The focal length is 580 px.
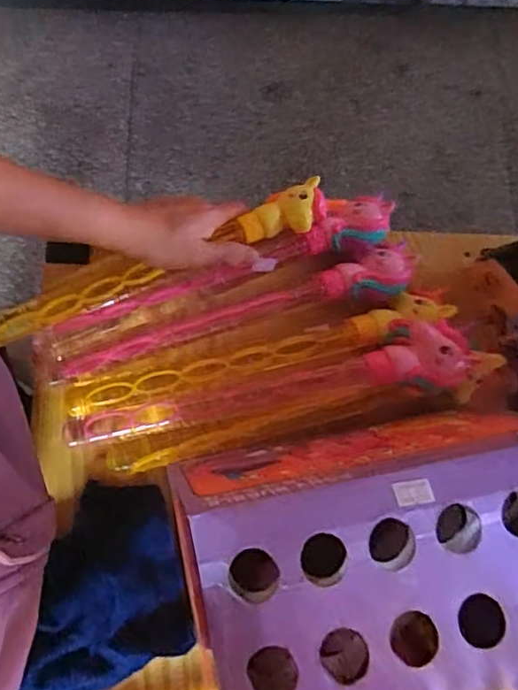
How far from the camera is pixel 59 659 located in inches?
17.99

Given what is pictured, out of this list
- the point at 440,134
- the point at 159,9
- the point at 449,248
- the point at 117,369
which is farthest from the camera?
the point at 440,134

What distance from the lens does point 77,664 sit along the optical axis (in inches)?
18.23

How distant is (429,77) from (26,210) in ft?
4.434

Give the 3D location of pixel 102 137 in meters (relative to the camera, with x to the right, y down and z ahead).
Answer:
(-0.401, -0.532, 1.366)

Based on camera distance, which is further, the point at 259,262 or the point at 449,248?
the point at 449,248

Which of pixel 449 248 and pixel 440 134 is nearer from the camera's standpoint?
pixel 449 248

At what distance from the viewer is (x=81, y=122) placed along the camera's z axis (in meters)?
1.346

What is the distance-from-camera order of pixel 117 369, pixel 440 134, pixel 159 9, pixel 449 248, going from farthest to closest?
pixel 440 134 → pixel 159 9 → pixel 449 248 → pixel 117 369

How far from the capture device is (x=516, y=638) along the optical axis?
1.262 feet

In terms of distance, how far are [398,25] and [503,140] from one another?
1.300 ft

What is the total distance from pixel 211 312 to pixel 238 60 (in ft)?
3.715

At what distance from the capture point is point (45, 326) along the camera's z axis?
0.493m

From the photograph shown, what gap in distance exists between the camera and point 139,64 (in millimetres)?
1366

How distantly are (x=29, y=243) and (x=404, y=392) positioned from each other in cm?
106.7

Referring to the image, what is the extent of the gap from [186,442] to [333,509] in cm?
18.0

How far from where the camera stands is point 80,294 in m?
0.504

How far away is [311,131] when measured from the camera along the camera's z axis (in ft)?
4.675

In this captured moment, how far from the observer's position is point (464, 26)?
1.490m

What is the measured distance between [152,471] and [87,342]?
12.2 cm

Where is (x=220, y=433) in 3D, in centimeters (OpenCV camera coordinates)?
(-3.7, 7.1, 51.3)

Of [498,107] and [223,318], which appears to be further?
[498,107]

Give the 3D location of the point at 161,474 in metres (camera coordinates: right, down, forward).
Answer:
(-0.086, 0.105, 0.511)
